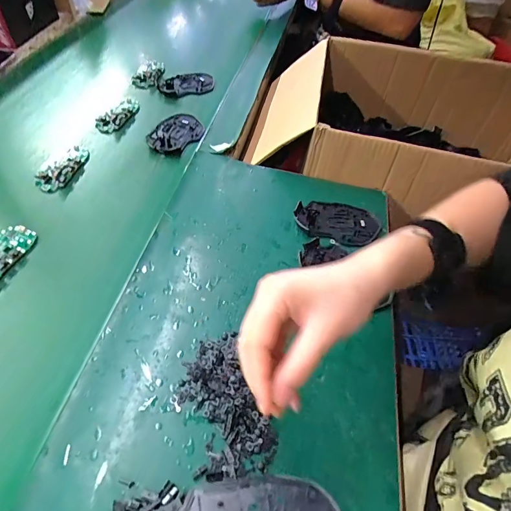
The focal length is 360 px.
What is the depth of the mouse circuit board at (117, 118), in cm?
61.0
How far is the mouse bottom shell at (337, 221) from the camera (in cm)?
49.8
